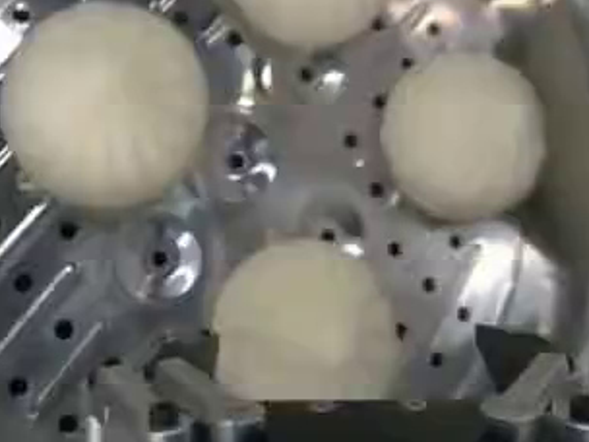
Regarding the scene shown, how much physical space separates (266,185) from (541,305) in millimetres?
124

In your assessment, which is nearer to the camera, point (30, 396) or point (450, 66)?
point (30, 396)

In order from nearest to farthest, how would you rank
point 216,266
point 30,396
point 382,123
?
1. point 30,396
2. point 216,266
3. point 382,123

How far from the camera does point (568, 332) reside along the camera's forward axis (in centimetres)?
23.7

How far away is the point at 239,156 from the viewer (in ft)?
0.873

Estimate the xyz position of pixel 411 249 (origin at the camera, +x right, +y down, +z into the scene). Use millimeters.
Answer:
(53, 12, 285)

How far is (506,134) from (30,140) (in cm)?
17.8

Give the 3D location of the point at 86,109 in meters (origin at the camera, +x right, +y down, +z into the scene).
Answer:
(-0.067, -0.036, 0.207)

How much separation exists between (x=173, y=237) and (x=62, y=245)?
41 mm

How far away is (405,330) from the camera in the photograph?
280mm

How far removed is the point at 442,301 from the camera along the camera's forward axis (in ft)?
0.926

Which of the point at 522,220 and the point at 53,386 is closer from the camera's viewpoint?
the point at 53,386

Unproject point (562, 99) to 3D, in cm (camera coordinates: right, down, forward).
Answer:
(11.3, -5.1, 25.8)

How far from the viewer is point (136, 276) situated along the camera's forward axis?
249 mm

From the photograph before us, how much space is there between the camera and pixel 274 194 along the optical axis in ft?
0.881

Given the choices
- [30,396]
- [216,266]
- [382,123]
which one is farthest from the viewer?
[382,123]

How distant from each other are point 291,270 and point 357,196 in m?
0.064

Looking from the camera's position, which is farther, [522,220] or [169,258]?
[522,220]

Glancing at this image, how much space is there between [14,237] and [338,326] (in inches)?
4.88

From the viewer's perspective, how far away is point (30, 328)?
236mm

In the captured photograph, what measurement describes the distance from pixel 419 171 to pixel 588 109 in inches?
2.87

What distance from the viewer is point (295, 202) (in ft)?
0.889

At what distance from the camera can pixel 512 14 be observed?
27.4 cm
